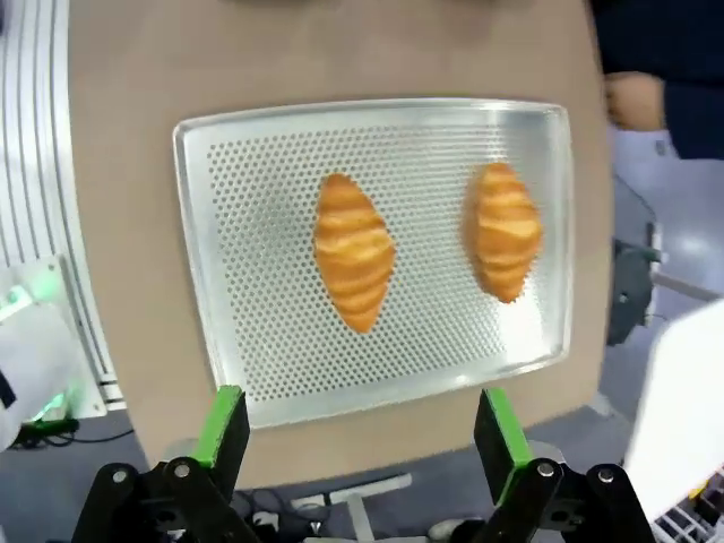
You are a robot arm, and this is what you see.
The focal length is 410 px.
- Give me the width of the bread seen at column 353, row 242, please. Tell me briefly.
- Something like 68 mm.
- I'm curious how long the bread seen at column 353, row 242 is. Tell me briefly.
- around 128 mm
- Please tell me the depth of the perforated metal tray as seen from the camera. Tell me briefly.
- Looks like 352 mm.
